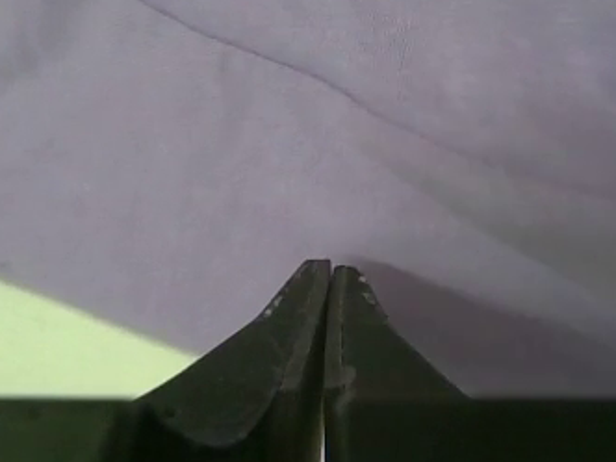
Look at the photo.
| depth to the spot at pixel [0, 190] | 0.202 m |
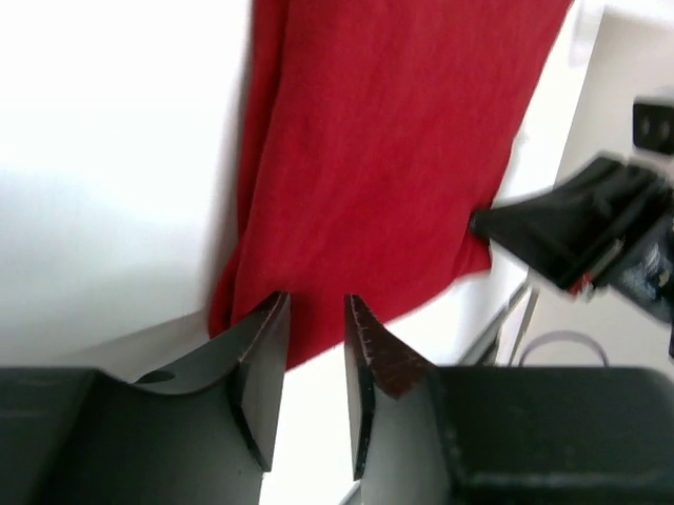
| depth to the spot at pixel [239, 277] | 0.127 m |
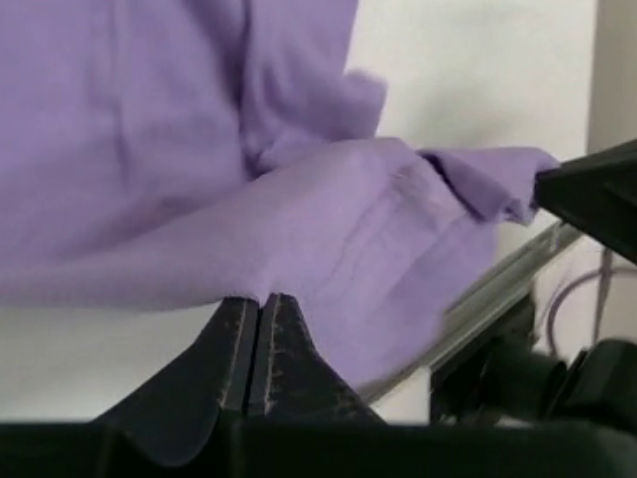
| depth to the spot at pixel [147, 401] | 0.087 m |
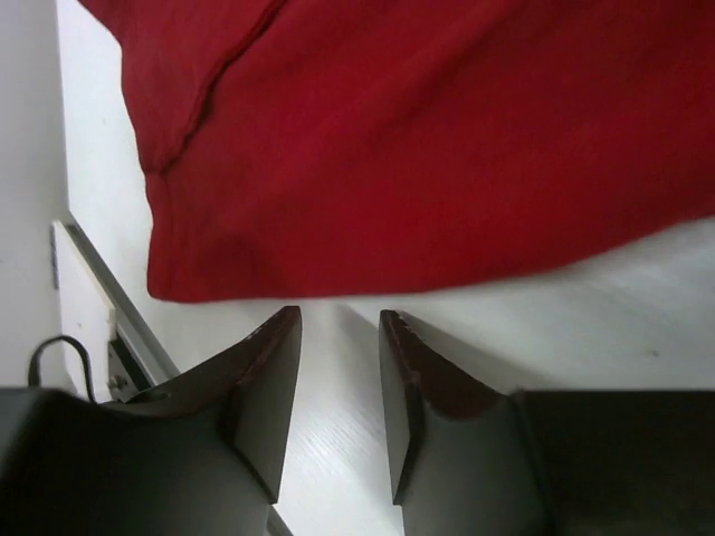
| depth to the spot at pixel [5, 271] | 0.520 m |
